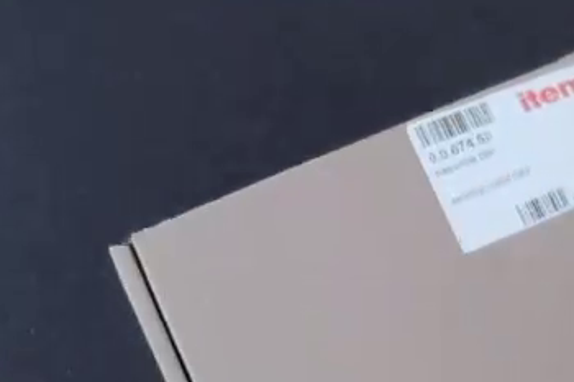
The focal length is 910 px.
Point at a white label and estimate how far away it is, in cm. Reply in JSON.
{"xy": [523, 148], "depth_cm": 28.1}
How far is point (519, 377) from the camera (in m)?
0.26
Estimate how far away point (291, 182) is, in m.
0.27
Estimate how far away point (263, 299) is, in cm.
26.2
